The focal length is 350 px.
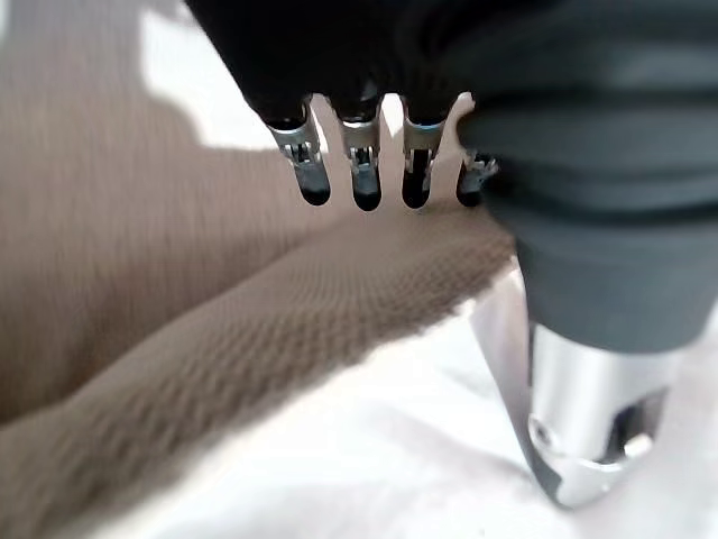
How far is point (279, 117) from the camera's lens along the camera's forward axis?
97mm

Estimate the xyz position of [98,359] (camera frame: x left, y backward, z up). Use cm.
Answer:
(16.0, -21.0, -4.2)

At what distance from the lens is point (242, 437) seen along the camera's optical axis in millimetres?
79

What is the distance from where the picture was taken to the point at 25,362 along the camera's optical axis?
7.75 inches

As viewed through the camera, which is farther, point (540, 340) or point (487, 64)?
point (540, 340)

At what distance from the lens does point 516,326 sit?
6.90 inches

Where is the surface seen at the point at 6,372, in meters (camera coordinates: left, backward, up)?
(0.199, -0.192, -0.045)

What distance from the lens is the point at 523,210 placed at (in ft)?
0.22

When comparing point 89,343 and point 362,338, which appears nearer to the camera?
point 362,338

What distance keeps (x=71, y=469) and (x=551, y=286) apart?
0.11 metres

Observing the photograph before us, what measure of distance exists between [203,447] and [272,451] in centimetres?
9.4

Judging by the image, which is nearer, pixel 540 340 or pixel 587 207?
pixel 587 207

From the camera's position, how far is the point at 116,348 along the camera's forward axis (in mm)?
216

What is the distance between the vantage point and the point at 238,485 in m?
0.16

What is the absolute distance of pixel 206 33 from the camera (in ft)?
0.23

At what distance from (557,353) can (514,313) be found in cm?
9.4
